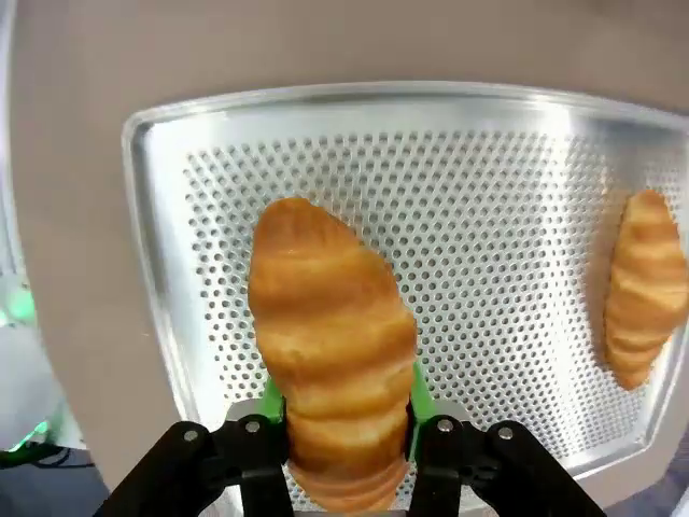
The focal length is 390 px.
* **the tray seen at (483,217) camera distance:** 212 mm.
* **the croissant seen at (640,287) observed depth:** 195 mm.
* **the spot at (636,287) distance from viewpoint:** 196 mm.
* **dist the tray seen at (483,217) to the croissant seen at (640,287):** 114 mm.
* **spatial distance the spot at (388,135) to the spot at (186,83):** 114 mm.
